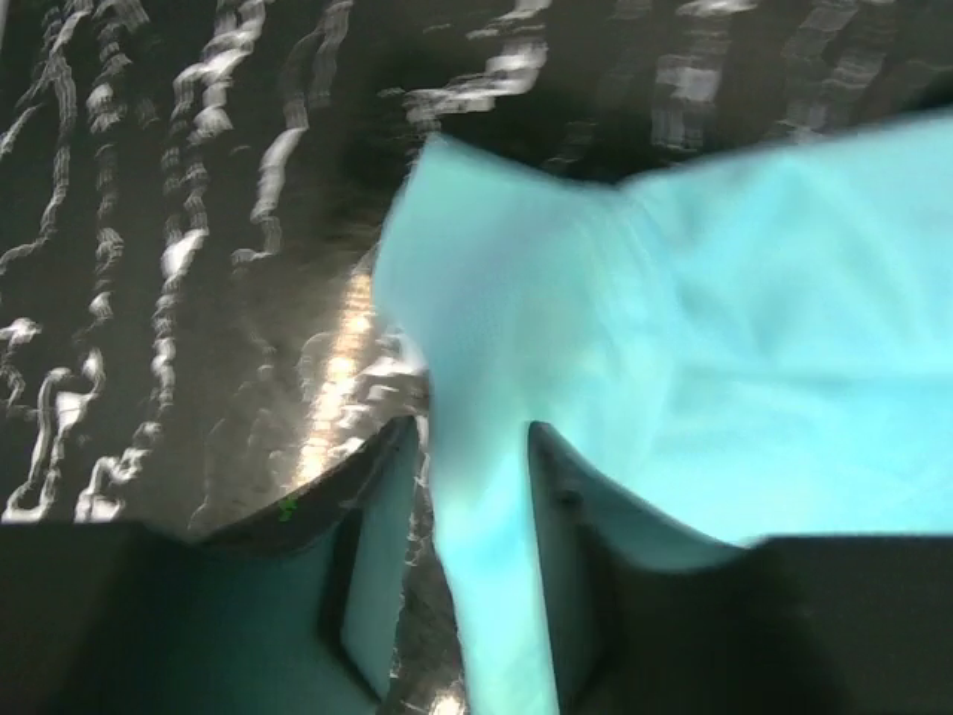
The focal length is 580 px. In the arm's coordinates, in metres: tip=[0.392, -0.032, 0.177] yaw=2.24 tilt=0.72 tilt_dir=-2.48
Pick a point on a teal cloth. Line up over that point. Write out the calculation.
Teal cloth: at (715, 329)
Spot straight below the gripper: (471, 356)
Error right in the image ~ 0.123 m
Error up in the image ~ 0.016 m
Image right, in the arm's axes = (cos(yaw), sin(yaw)) = (cos(2.24), sin(2.24)) = (-0.620, 0.784)
Image up, in the arm's axes = (-sin(yaw), cos(yaw)) = (-0.784, -0.620)
Move = error right * image right + error up * image up = 0.123 * (-0.620, 0.784) + 0.016 * (-0.784, -0.620) = (-0.089, 0.087) m
Target = tip + move = (0.392, -0.032) + (-0.089, 0.087) = (0.303, 0.055) m
Distance to move = sqrt((-0.089)**2 + 0.087**2) = 0.124 m
Already lined up (within 0.02 m)? 0.124 >= 0.02, so no
